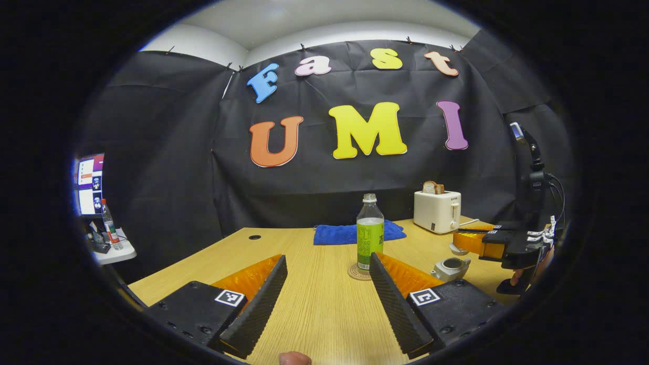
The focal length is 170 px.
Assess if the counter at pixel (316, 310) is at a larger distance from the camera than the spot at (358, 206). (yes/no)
No
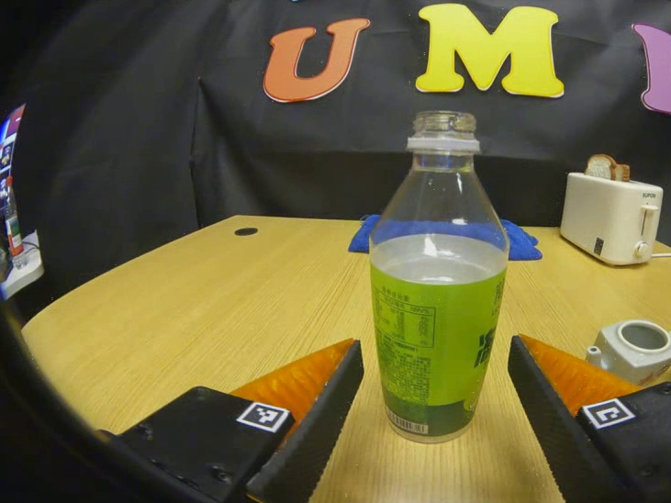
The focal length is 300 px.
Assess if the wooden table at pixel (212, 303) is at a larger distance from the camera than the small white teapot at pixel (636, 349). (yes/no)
Yes
